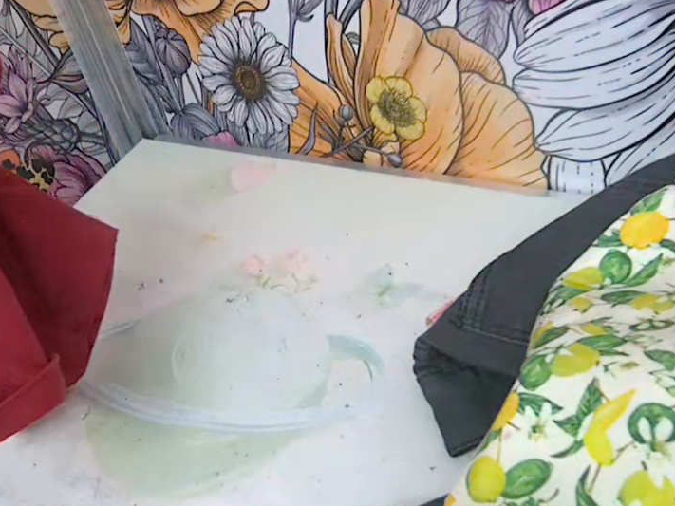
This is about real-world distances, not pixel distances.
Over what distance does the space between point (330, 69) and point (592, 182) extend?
0.249 meters

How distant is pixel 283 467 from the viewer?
0.405m

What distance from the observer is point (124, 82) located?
2.526 feet

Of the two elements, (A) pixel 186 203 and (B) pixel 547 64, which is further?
(A) pixel 186 203

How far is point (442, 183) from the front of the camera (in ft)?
1.934

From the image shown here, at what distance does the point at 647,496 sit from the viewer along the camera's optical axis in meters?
0.244

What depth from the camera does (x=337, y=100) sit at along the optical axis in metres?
0.648

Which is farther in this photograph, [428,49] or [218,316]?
[428,49]

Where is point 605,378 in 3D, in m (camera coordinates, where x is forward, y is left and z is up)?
(0.289, -0.112, -0.053)

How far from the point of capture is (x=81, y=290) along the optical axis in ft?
1.343

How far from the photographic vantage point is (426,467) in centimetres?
38.9

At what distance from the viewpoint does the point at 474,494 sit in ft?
0.963

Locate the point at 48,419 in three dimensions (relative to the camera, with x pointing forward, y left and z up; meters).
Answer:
(0.473, 0.233, -0.125)

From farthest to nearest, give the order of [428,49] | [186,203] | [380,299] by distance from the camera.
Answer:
[186,203]
[428,49]
[380,299]

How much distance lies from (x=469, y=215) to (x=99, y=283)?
0.995 ft

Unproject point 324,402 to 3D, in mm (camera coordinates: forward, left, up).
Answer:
(437, 12, -99)

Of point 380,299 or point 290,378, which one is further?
point 380,299

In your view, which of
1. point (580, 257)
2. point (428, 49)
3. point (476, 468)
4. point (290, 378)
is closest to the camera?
point (476, 468)

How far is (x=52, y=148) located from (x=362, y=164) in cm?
36.0

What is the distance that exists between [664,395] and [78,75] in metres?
0.688

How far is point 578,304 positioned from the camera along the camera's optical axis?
36.8cm

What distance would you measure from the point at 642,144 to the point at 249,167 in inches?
13.87

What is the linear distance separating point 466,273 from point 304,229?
0.155 m
